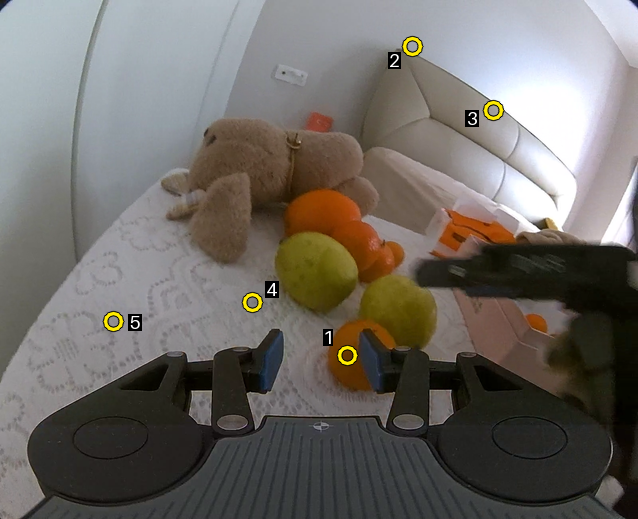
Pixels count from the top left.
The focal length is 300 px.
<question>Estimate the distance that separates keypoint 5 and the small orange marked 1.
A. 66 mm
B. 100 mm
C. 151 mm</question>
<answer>C</answer>
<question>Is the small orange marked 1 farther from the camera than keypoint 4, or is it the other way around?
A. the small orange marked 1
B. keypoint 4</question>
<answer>B</answer>
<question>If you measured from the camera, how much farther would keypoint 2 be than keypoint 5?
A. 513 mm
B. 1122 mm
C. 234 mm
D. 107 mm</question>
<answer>B</answer>
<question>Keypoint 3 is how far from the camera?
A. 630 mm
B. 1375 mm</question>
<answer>B</answer>
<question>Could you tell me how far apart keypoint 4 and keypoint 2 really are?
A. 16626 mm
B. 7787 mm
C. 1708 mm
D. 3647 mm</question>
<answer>C</answer>
